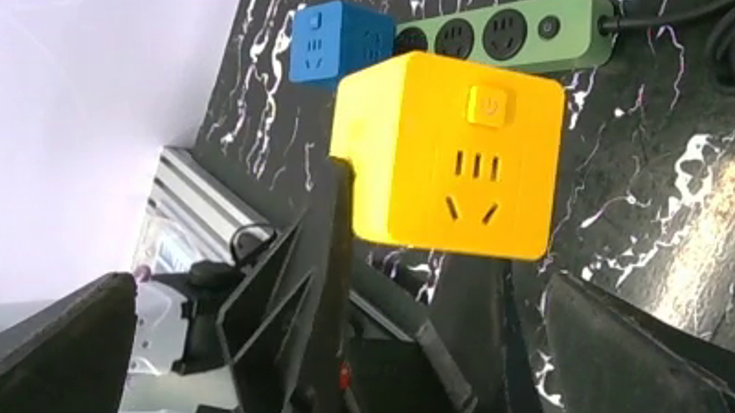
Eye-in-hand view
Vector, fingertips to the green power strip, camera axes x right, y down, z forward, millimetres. [137, -123, 328]
